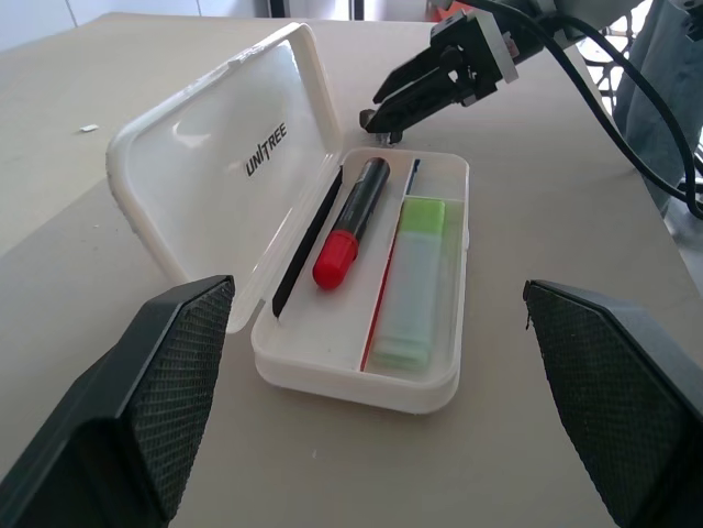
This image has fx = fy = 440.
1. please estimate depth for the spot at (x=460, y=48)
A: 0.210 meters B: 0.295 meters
B
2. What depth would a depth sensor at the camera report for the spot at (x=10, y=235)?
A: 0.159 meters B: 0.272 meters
B
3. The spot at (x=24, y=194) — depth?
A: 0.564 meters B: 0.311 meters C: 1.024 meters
B
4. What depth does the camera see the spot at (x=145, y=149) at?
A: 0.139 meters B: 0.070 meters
A
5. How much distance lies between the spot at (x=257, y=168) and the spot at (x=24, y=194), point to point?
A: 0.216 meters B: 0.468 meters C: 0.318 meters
A
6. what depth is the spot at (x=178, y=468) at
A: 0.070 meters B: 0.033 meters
A
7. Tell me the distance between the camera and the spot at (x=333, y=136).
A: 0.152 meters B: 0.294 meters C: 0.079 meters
B
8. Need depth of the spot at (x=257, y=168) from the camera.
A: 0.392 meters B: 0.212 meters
B
